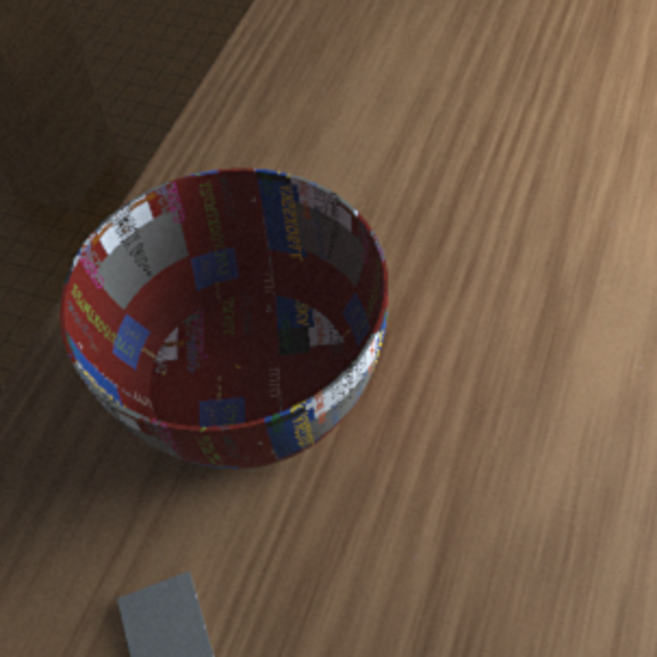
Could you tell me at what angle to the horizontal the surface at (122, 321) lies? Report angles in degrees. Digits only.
72
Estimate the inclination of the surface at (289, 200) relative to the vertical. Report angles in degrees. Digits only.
5
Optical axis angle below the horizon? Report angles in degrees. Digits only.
55
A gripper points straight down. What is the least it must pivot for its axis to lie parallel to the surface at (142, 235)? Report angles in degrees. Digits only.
7
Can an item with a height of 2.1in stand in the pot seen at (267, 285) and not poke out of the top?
Yep
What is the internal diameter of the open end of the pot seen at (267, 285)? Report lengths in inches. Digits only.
5.6
